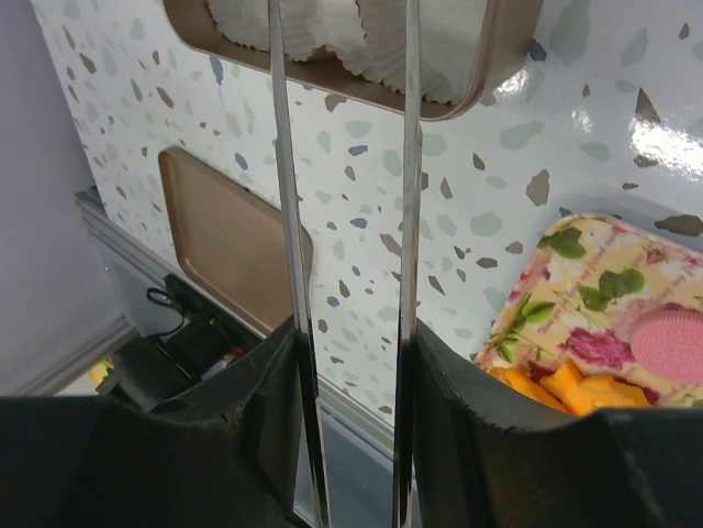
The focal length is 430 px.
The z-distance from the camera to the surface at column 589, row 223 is 22 cm.
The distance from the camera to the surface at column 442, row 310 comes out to 32 cm.
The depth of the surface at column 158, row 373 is 48 cm.
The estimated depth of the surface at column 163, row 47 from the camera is 34 cm.
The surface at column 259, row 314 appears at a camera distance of 50 cm.
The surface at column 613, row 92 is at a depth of 19 cm.
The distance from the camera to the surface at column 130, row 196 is 53 cm.
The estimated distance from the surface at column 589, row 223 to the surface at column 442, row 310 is 13 cm.
